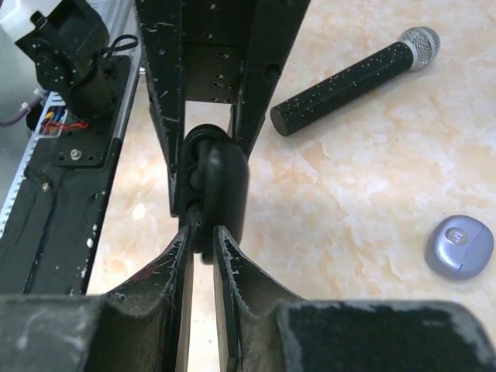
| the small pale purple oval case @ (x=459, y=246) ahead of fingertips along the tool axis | 0.073 m |
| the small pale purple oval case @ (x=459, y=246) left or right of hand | Right |
